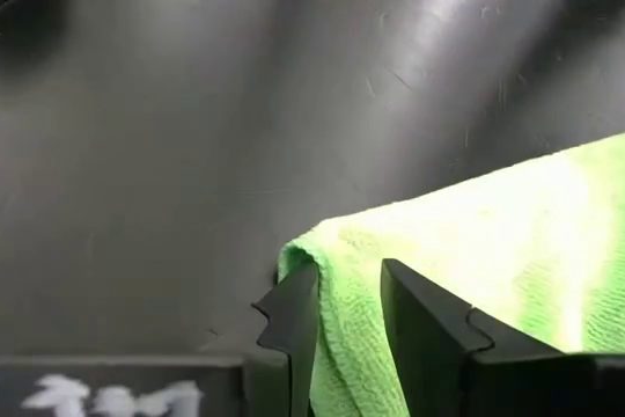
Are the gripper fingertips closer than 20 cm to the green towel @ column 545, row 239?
Yes.

